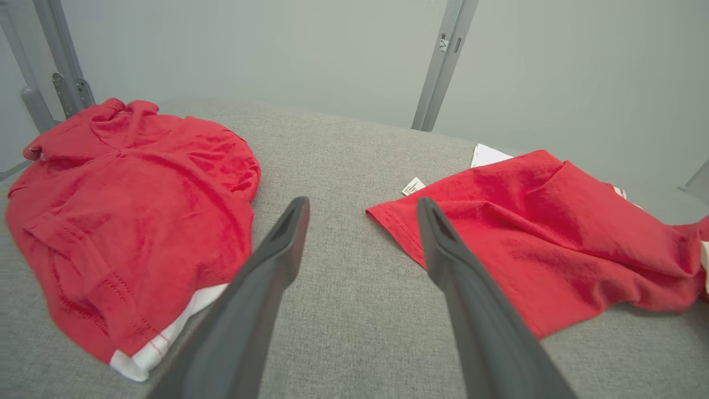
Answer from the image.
Operator: So which is further, the spot at column 77, row 190 or the spot at column 386, row 72?
Options: the spot at column 77, row 190 | the spot at column 386, row 72
Robot: the spot at column 386, row 72
Operator: Tell me the distance from the viewpoint to the spot at column 620, row 155.
Options: 46.0 centimeters | 84.2 centimeters
Robot: 84.2 centimeters
Operator: Which has the larger depth value, the spot at column 197, row 20 or the spot at column 604, row 288?
Options: the spot at column 197, row 20 | the spot at column 604, row 288
Robot: the spot at column 197, row 20
Operator: the spot at column 534, row 229 further than 40 centimeters from cam
Options: Yes | No
Robot: No
